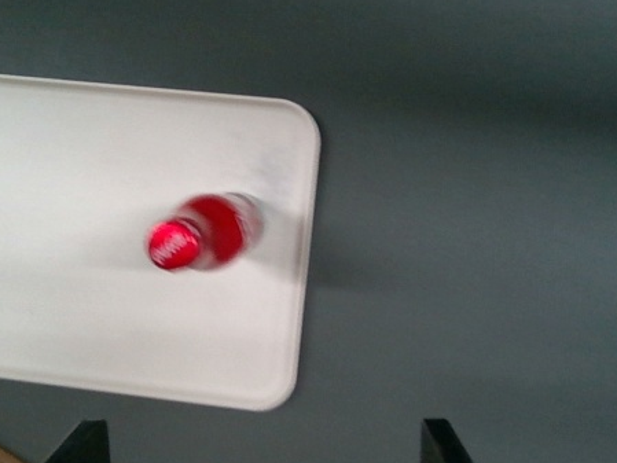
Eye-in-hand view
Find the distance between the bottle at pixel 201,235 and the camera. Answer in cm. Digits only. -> 29.4
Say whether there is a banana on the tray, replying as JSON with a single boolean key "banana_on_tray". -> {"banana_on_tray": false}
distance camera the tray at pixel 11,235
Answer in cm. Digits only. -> 45.5
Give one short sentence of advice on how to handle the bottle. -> Grip it gently but firmly around its body so it doesn't tip over or get crushed.
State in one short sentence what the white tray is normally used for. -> It is normally used for holding or carrying items.
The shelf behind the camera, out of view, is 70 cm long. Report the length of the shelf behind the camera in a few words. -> 70 cm
